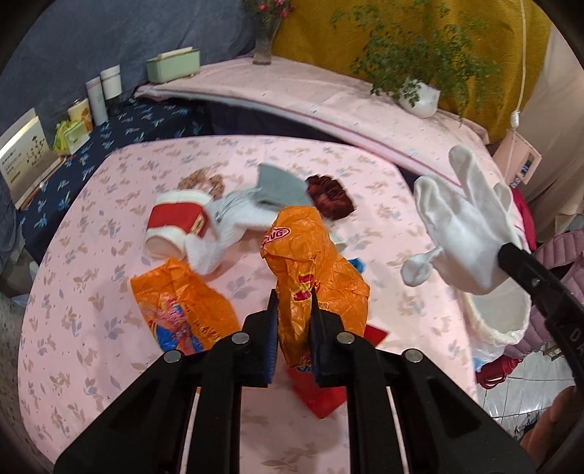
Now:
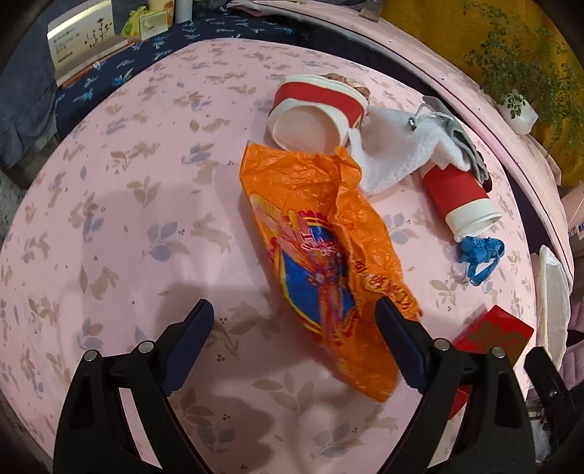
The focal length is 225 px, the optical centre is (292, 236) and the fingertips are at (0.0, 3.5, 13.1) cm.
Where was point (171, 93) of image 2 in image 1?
[96, 223]
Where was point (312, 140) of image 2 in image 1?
[169, 251]
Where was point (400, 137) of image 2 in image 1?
[216, 228]
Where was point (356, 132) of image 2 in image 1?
[190, 236]
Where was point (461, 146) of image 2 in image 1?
[272, 208]
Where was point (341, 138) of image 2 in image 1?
[179, 246]
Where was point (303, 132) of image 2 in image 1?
[162, 249]
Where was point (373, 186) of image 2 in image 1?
[207, 269]
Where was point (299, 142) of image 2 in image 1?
[163, 254]
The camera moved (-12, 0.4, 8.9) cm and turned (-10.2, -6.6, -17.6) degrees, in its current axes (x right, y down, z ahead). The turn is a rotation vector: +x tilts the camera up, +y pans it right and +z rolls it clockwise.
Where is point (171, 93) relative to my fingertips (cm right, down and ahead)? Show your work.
Match in image 1: (96, 223)
Lens distortion: too large to triangulate
Depth by eye ≈ 19.2 cm
Right of the camera ≈ -14.0 cm
Down from the camera ≈ -16.5 cm
Offset = (right, down, depth) - fingertips = (-14.0, -16.5, 19.2) - (0.0, 3.5, 13.1) = (-14.0, -20.0, 6.1) cm
Between the fingers? no
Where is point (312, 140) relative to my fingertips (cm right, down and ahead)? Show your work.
Match in image 1: (169, 251)
Lens distortion: too large to triangulate
Depth by eye ≈ 14.9 cm
Right of the camera ≈ 1.4 cm
Down from the camera ≈ -6.8 cm
Offset = (right, down, depth) - fingertips = (1.4, -6.8, 14.9) - (0.0, 3.5, 13.1) = (1.4, -10.3, 1.8) cm
Between the fingers? no
